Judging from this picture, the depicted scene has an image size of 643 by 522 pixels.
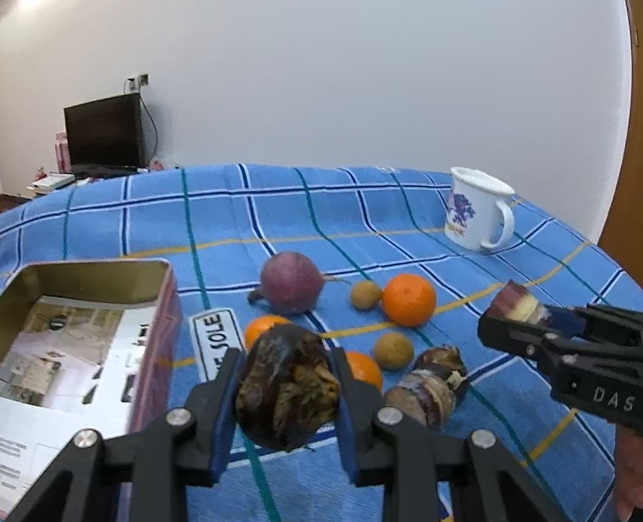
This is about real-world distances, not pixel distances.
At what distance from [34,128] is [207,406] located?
323.9cm

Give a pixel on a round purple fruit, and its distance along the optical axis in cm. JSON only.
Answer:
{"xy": [292, 282], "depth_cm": 22.7}

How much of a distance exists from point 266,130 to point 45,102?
2114 millimetres

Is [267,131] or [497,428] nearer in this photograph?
[497,428]

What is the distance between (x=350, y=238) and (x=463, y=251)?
0.529ft

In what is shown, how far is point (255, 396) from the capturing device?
0.273 feet

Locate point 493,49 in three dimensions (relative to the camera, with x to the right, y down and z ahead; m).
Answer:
(0.736, -0.871, 0.935)

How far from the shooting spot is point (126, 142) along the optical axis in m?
1.443

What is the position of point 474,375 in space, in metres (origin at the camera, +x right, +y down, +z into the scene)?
(0.119, 0.085, 0.209)

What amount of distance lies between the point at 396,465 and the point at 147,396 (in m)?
0.124

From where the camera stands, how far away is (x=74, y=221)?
28.6 centimetres

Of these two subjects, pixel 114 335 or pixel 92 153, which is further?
pixel 92 153

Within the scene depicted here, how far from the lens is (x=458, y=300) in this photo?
0.294m

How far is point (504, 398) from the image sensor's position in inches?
7.43

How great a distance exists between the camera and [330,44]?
44.28 inches

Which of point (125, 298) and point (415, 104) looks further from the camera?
point (415, 104)

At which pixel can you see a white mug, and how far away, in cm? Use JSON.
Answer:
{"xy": [477, 209], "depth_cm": 38.3}

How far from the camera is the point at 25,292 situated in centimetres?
18.0

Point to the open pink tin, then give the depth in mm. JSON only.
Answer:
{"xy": [98, 266], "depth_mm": 204}

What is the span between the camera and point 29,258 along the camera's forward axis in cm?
25.5
